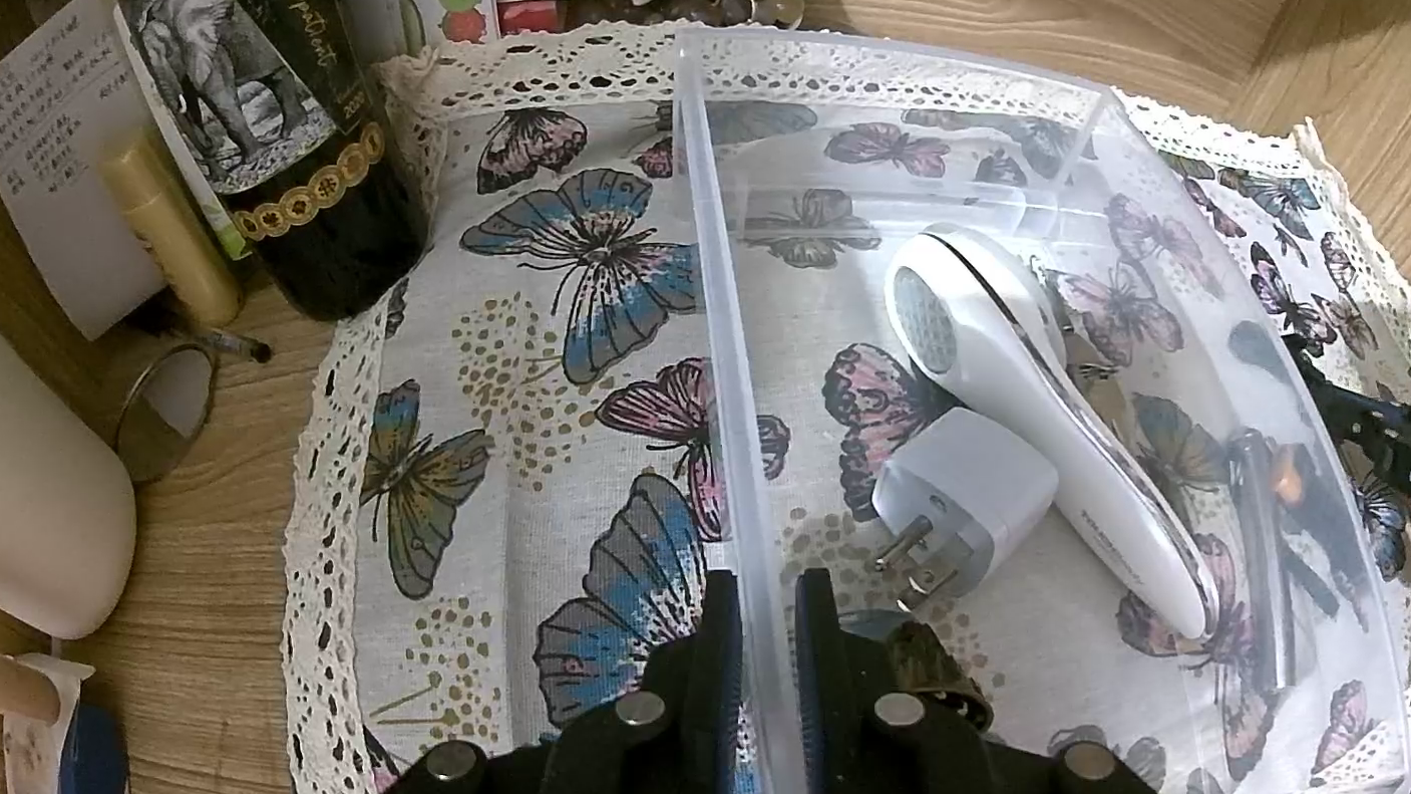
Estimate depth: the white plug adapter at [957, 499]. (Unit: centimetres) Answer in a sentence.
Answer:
Along the camera's viewing axis, the white plug adapter at [957, 499] is 13.4 cm out.
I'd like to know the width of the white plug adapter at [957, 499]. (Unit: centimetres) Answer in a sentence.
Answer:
To grasp the white plug adapter at [957, 499], the gripper must open about 4.8 cm.
